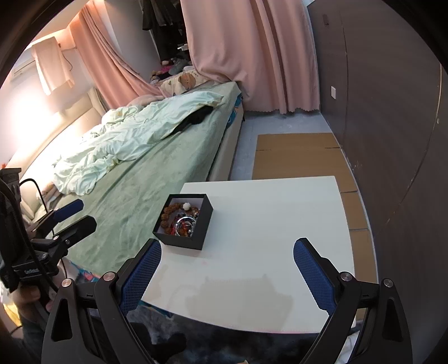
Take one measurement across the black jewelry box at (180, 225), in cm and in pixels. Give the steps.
Real span ≈ 12.9 cm
Edges: (175, 246), (190, 193)
Apparent span = √((190 - 175)² + (246 - 193)²) = 55 px
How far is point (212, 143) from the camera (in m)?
0.786
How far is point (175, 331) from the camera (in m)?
0.572
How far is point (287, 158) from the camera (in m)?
1.153
